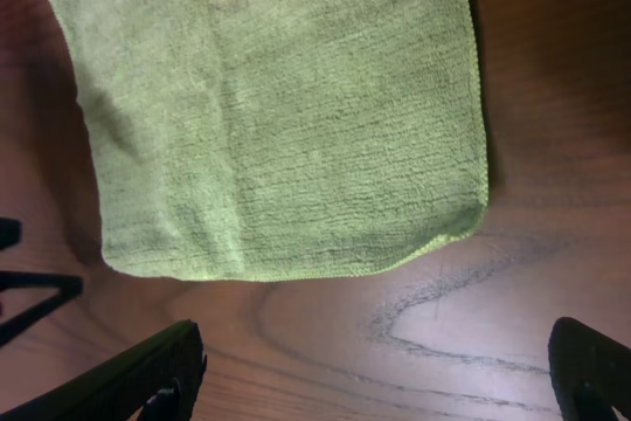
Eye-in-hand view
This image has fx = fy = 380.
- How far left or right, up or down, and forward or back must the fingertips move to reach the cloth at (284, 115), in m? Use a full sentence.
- For the tool tip to get to the cloth at (284, 115), move it 0.050 metres to the left, 0.030 metres up and 0.147 metres forward.
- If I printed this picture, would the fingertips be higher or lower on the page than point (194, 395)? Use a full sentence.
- In the picture, the fingertips appear higher than point (194, 395).
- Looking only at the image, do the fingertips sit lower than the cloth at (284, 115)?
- Yes.
